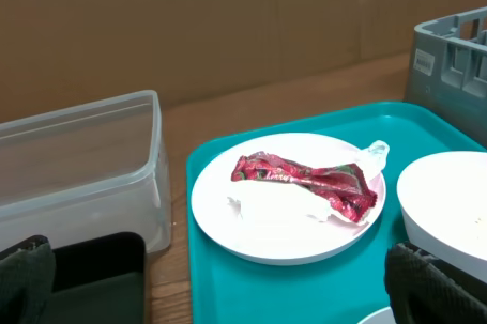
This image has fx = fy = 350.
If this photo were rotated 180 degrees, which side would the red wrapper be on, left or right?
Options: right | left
left
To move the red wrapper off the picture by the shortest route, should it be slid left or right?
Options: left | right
right
